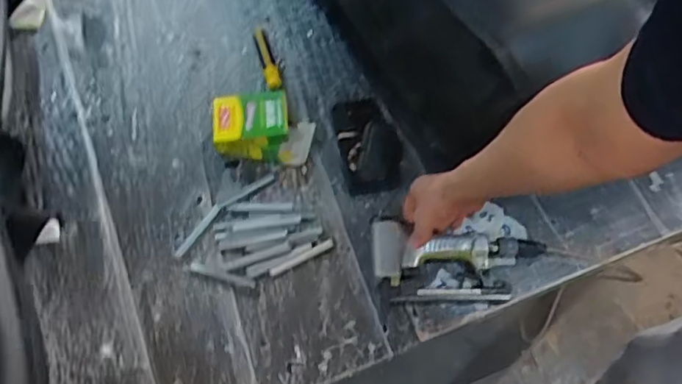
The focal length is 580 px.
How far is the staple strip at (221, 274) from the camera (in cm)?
85.6
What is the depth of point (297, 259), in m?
0.861
